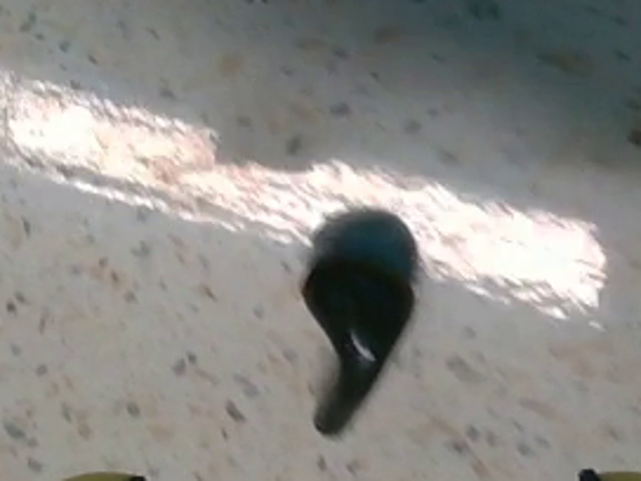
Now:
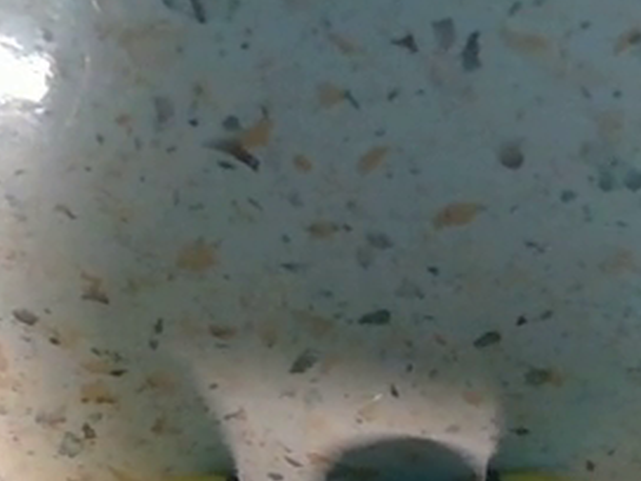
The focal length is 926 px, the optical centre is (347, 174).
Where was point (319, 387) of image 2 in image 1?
[305, 164]
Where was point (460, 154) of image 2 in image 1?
out of view
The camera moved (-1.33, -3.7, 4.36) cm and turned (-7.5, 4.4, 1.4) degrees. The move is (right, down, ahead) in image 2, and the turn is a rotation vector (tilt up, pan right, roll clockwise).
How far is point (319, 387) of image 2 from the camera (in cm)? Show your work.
Same point in image 1: (305, 164)
Lens distortion: small
Corrected for the turn = (305, 164) rotated by (7.5, -4.4, -1.4) degrees = (231, 43)
Shift in y = 43 - 387 = -344 px
Pixels from centre = 43 - 174 = -131 px
Depth = (focal length * move down - pixels from centre * move ahead) / shift = (926 * (-3.7) - (-131) * 4.36) / (-344) = (-3426.2 - (-571.16)) / (-344) = -2855.04 / (-344) = 8.3 cm
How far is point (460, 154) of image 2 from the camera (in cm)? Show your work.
Same point in image 1: out of view, so can't triangulate
Depth by eye: about 7.0 cm
